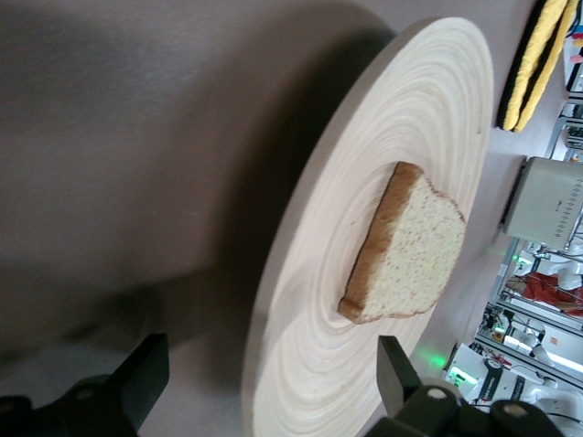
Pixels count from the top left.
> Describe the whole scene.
A slice of bread lies on a round, light wooden board on a grey-brown table, with two black gripper fingers at the edge of the view. A yellow and black item and a pale box-shaped object sit farther back on the table. The background looks like a cluttered lab or workshop with white robotic equipment, and the picture appears turned on its side.
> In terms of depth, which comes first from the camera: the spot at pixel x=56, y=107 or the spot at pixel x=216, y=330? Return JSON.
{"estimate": "spot at pixel x=56, y=107"}
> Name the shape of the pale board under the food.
Round, like a disc
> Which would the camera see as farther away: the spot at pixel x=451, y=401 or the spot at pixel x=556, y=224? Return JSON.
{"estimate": "spot at pixel x=556, y=224"}
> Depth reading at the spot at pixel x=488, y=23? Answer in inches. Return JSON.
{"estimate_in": 14.7}
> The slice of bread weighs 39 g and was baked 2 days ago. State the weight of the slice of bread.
The slice of bread weighs 39 g.
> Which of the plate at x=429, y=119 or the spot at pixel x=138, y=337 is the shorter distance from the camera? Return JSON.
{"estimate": "spot at pixel x=138, y=337"}
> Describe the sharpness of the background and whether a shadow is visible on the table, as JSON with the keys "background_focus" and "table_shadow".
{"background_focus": "slightly blurry", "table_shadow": true}
